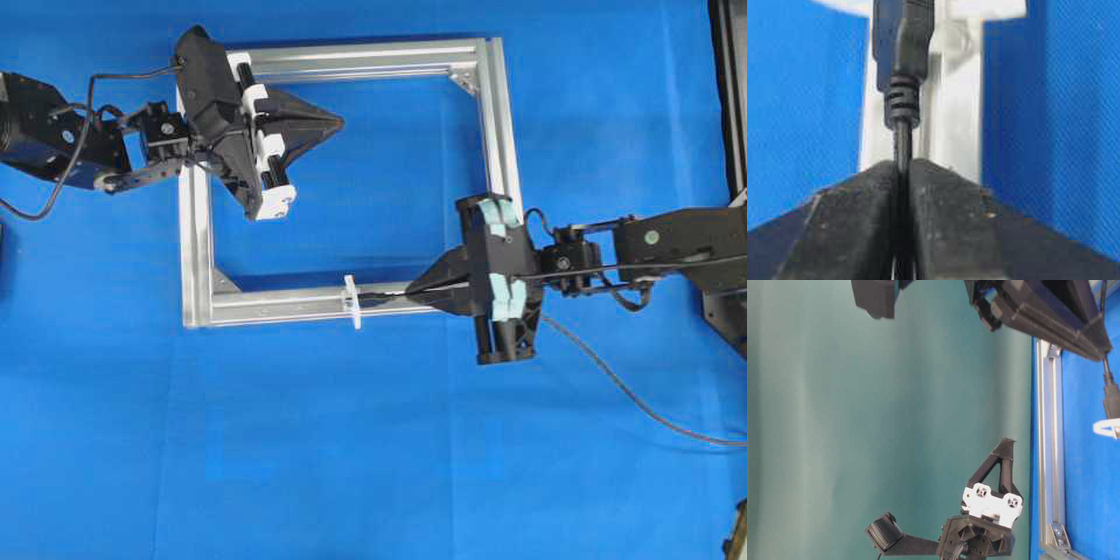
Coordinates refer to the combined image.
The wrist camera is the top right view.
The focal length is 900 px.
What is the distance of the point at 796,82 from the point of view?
24.7 cm

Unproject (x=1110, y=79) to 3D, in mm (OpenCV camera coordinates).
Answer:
(50, -17, 254)

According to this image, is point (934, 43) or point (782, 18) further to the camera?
point (782, 18)

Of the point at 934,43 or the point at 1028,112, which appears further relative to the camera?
the point at 1028,112

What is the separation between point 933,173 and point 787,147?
0.348 feet

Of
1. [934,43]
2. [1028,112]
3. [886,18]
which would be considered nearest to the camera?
[886,18]

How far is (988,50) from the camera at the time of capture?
0.255 meters

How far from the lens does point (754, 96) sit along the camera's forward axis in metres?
0.244

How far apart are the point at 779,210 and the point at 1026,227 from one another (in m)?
0.128

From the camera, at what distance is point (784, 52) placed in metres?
0.250

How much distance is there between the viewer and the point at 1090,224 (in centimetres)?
23.8

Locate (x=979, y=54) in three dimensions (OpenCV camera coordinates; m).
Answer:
(0.011, -0.021, 0.221)

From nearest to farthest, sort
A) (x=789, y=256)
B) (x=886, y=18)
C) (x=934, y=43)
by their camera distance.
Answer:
(x=789, y=256) → (x=886, y=18) → (x=934, y=43)

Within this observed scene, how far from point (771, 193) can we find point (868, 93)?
0.125ft

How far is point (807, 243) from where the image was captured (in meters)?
0.111

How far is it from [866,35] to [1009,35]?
41mm

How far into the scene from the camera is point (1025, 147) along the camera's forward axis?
245mm

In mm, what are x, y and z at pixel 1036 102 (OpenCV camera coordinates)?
(28, -11, 250)

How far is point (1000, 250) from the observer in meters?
0.110

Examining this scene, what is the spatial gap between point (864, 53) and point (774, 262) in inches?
6.05

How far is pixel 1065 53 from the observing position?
0.841 ft
